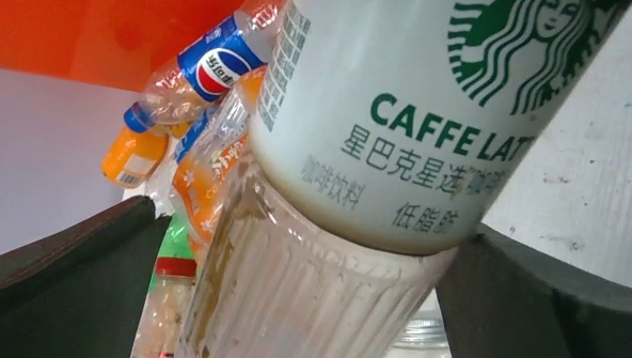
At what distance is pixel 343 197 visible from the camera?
0.074 metres

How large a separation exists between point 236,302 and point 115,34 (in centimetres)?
42.7

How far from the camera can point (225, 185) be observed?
0.365 meters

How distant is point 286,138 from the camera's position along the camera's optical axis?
0.076 meters

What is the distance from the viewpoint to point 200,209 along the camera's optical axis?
1.208 ft

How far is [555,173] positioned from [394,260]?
22.4 centimetres

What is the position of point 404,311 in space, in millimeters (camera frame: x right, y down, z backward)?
(17, 26, -92)

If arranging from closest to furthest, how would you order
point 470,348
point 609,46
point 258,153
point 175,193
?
point 258,153 < point 470,348 < point 609,46 < point 175,193

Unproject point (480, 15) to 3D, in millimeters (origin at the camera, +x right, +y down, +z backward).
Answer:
(21, -21, -57)

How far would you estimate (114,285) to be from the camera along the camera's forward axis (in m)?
0.113

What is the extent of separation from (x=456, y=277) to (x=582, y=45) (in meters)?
0.072

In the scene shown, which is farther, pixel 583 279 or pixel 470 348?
pixel 470 348

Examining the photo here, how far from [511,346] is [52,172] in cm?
72.0

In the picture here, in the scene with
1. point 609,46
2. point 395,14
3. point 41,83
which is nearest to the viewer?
point 395,14

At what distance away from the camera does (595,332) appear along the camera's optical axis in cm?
6.2

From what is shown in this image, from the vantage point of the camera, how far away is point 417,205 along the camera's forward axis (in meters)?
0.073

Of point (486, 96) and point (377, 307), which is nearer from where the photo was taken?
point (486, 96)

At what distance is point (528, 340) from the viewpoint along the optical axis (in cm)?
8.1

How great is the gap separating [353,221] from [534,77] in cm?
3.4

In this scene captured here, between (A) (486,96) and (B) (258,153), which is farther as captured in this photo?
(B) (258,153)

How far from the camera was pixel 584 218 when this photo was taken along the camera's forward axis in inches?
10.04

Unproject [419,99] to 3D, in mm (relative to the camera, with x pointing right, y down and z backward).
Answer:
(14, -11, -64)

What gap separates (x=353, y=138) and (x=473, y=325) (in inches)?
2.44
